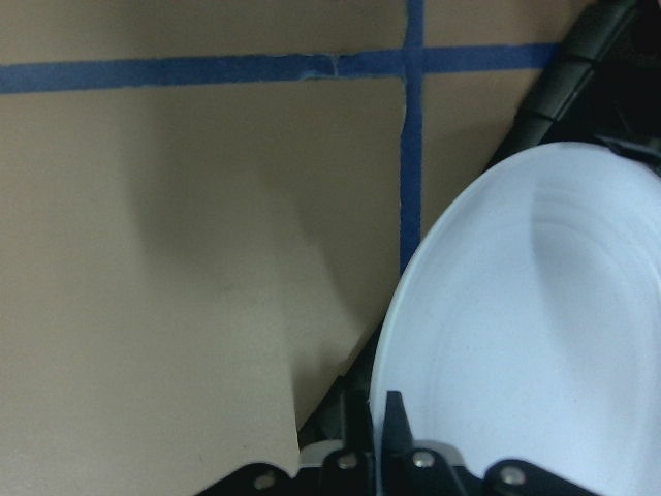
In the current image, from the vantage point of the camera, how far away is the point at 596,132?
0.178 meters

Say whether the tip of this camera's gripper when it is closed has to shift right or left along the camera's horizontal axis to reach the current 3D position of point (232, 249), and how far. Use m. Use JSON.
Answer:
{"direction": "left", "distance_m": 0.055}

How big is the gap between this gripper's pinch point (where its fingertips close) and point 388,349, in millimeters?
25

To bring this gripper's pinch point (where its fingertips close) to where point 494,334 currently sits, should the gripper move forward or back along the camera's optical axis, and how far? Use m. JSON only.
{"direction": "forward", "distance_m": 0.037}

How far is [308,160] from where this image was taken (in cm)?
19.6

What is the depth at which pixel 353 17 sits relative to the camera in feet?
0.597

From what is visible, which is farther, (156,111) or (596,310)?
(596,310)

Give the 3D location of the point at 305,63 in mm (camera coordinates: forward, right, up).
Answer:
(184, -11, 72)

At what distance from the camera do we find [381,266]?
217mm

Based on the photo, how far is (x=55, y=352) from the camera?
203 millimetres

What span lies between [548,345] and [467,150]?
0.092 meters

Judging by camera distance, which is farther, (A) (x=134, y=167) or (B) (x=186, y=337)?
(B) (x=186, y=337)

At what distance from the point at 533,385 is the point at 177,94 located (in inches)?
7.49

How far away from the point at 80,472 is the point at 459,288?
0.637ft

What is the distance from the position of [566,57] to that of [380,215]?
0.097 metres

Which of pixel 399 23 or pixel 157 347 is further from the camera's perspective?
pixel 157 347

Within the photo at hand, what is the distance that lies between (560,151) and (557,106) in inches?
0.89

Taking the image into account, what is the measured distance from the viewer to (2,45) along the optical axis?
164 mm

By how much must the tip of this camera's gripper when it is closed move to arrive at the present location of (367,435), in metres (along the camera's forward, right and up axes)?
(-0.032, -0.003, 0.008)

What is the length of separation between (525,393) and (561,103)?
121 mm

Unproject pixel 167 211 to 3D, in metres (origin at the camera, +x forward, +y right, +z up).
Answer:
(0.193, -0.067, 0.016)

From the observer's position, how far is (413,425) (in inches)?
7.12

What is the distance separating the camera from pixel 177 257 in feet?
0.655

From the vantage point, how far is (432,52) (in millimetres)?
191

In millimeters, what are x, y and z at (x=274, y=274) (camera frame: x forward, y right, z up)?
(210, -26, -11)
